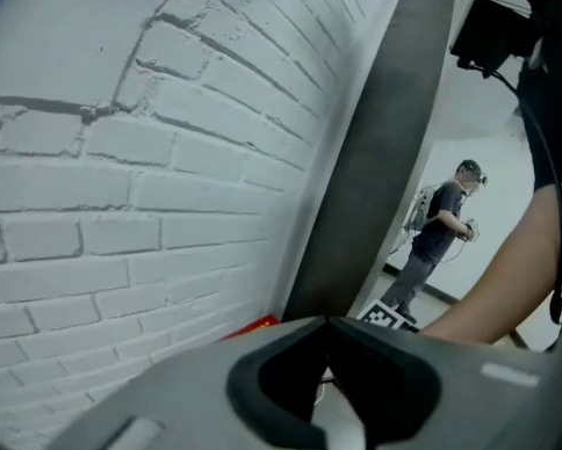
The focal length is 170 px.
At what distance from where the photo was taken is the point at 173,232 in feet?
0.87

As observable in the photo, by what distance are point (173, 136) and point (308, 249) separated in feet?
1.37

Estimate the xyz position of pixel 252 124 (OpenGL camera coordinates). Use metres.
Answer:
(-0.053, 0.171, -0.282)

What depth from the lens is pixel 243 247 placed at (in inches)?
15.05

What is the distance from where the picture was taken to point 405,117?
0.32 metres

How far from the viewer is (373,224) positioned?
1.255 feet

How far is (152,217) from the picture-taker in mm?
235

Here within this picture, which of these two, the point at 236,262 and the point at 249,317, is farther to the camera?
the point at 249,317

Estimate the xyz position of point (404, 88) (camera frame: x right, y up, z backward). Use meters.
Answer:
(0.291, 0.354, -0.308)

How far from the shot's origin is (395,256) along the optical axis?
244.1cm

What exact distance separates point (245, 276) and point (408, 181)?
0.45 m

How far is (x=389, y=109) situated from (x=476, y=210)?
116.76 inches

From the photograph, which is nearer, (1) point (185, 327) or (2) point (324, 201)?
(1) point (185, 327)

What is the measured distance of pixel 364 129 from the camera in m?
0.39

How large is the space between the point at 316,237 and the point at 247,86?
0.39 m

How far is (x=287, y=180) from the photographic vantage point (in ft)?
1.29

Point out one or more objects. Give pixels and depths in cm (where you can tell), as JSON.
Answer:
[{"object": "box", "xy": [260, 323]}, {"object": "person", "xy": [433, 233]}, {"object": "grey pillar", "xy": [370, 145], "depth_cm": 37.9}]

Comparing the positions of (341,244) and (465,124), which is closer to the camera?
(341,244)
